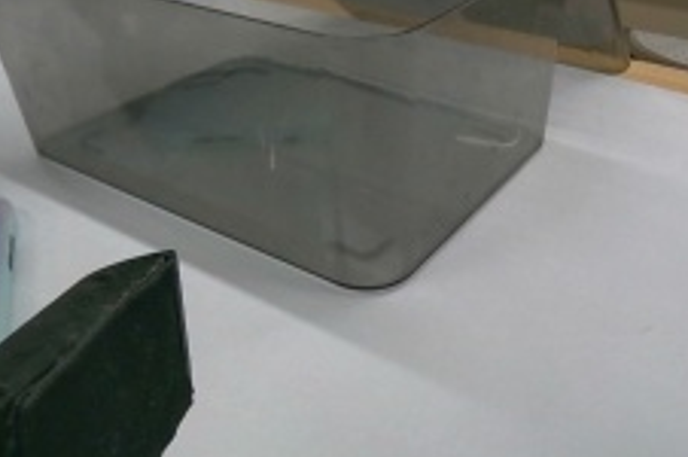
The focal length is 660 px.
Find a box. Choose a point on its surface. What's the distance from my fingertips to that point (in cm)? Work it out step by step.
Where the fingertips would meet: at (471, 275), depth ≈ 11.2 cm
Box: at (278, 62), depth ≈ 20.7 cm
Forward = object depth - fingertip depth = 20.7 - 11.2 = 9.5 cm
Right of the fingertips ≈ -5.3 cm
Down from the fingertips ≈ -6.1 cm
Straight-line distance = sqrt(forward^2 + right^2 + down^2) = sqrt(9.5^2 + (-5.3)^2 + (-6.1)^2) = 12.5 cm
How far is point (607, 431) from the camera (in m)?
0.20
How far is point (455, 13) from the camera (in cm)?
21.5
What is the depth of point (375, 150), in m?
0.21
